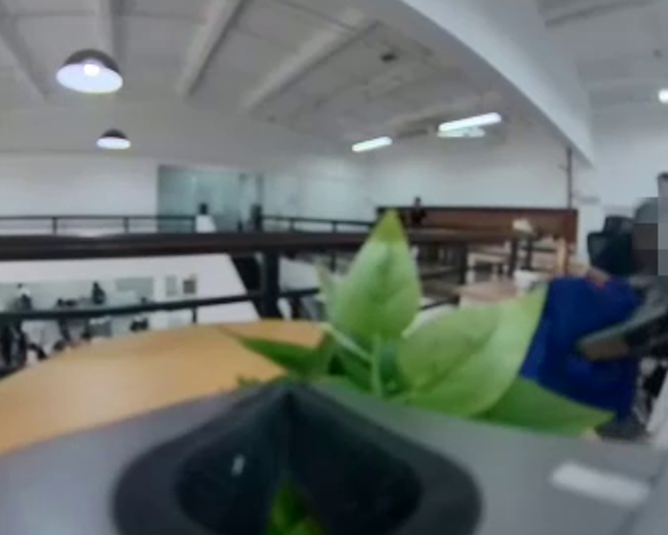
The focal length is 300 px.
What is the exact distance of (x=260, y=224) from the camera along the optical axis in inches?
258.79

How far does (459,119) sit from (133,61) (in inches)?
237.93

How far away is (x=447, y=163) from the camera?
6505 mm

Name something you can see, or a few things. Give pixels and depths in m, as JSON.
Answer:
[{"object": "railing", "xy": [39, 246], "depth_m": 0.602}]

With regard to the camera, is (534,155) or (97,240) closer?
(97,240)

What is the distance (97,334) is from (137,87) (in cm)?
618.2

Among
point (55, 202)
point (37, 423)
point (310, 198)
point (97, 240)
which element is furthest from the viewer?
point (310, 198)

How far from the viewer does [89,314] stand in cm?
75.2

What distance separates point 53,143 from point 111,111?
131.2cm

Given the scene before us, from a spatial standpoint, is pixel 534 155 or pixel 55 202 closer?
pixel 55 202

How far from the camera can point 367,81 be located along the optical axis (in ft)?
15.469

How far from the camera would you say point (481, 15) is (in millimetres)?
1669

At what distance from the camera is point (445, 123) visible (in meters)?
5.506

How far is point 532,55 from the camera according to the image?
2274mm

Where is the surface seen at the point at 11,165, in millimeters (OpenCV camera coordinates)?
(-5844, -1742, 3456)

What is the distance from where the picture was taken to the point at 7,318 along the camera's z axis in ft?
1.934

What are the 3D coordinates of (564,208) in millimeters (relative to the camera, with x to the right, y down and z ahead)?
(4283, -978, 5011)

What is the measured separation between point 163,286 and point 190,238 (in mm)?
6176
